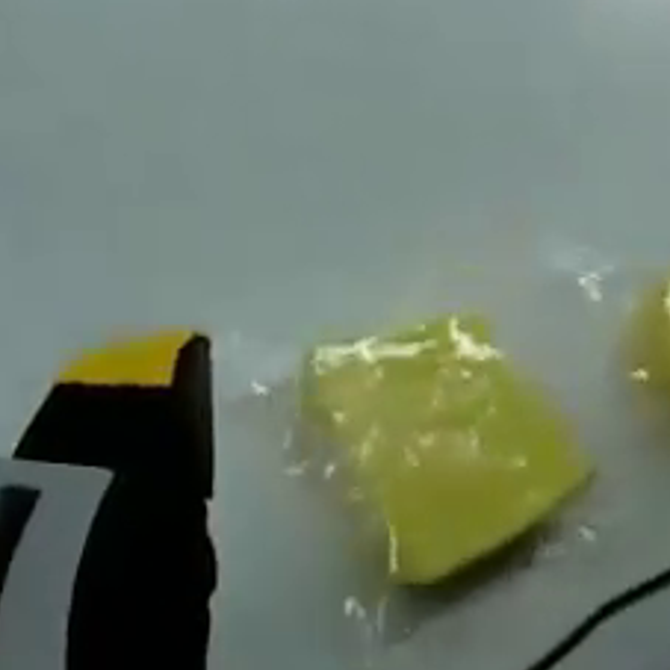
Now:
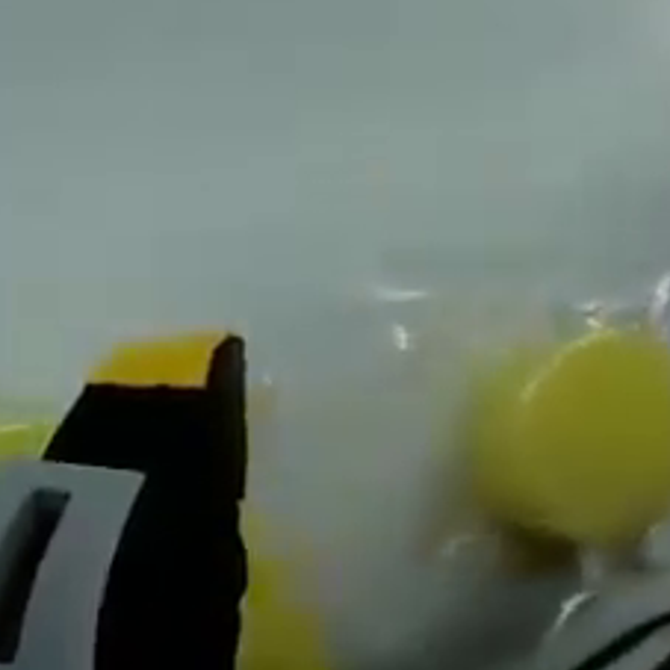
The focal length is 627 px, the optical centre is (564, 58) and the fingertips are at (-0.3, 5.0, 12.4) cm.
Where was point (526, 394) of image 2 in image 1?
[668, 306]
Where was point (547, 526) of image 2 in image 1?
out of view
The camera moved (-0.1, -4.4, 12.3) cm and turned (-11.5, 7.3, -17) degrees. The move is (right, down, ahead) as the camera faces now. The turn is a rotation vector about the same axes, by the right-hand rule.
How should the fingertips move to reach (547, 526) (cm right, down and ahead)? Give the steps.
Same point in image 1: out of view, so can't triangulate
Depth by eye ≈ 14.4 cm
Right of the camera ≈ -0.5 cm
Down from the camera ≈ 13.5 cm
Offset = (right, down, depth) - fingertips = (-0.5, 13.5, 14.4) - (-0.3, 5.0, 12.4) = (-0.2, 8.5, 2.0) cm
Is that point where the fingertips would close? no
